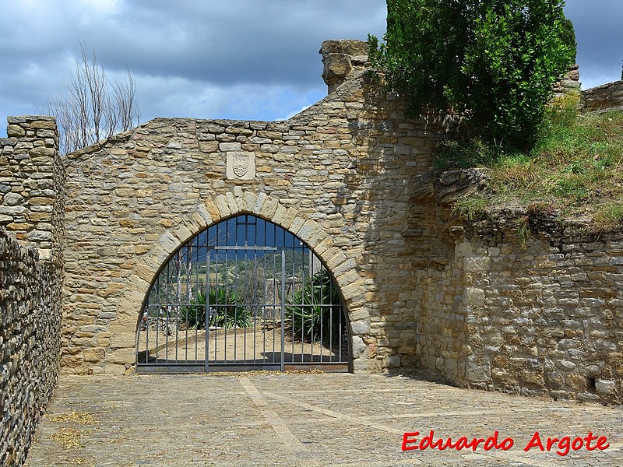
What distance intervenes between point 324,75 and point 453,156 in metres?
2.82

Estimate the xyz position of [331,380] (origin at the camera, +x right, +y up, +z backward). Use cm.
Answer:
(27, -199, -859)

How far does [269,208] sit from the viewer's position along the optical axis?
30.1 feet

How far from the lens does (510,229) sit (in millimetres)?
7383

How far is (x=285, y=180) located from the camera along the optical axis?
9.23 meters

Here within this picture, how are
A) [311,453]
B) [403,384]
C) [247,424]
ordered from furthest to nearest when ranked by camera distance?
[403,384]
[247,424]
[311,453]

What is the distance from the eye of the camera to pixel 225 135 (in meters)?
9.19

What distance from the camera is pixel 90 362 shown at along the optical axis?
8656mm

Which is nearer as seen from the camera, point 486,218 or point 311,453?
point 311,453

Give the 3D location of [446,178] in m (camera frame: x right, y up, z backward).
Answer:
(1.79, 0.73, -8.39)

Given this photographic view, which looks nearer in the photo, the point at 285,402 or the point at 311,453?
the point at 311,453

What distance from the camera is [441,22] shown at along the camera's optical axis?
8977 mm

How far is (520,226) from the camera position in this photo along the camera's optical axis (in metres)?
7.26

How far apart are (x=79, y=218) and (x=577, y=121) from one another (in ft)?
24.4

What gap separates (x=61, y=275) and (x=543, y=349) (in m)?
6.14

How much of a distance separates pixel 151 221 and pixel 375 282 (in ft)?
10.9

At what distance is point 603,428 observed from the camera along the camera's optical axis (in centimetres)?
558

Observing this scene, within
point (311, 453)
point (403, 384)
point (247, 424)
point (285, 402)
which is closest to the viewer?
point (311, 453)

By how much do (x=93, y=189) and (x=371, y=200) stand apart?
395cm

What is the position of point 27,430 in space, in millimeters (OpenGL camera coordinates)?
(-2093, -1455, -4672)

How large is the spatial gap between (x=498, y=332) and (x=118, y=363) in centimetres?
506

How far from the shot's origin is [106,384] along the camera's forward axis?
26.2ft

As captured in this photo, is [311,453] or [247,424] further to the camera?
[247,424]
